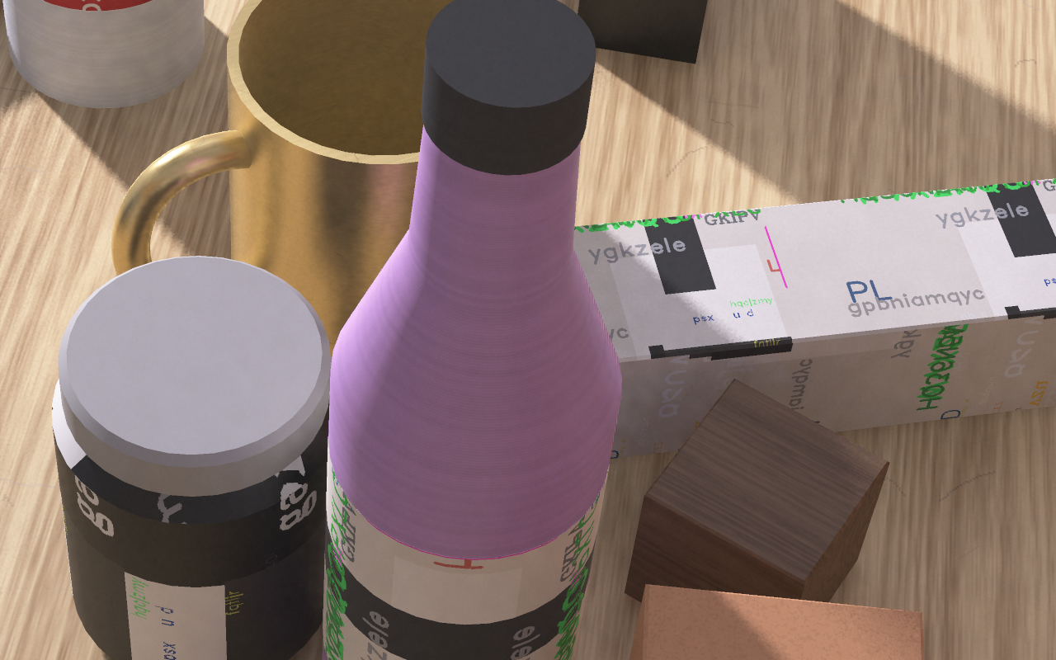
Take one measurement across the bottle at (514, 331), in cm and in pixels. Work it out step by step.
Real size ≈ 5.4 cm
Edges: (343, 327), (608, 334)
Apparent size = √((608 - 343)² + (334 - 327)²) = 265 px
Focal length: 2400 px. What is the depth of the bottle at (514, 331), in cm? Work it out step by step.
Distance from the camera = focal length × real size / apparent size = 2400 × 5.4 / 265 = 48.9 cm
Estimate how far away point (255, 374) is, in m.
0.539
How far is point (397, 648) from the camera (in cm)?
52.3
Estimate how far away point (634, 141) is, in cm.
73.0
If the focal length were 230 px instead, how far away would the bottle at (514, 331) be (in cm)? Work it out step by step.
Distance from the camera = focal length × real size / apparent size = 230 × 5.4 / 265 = 4.7 cm
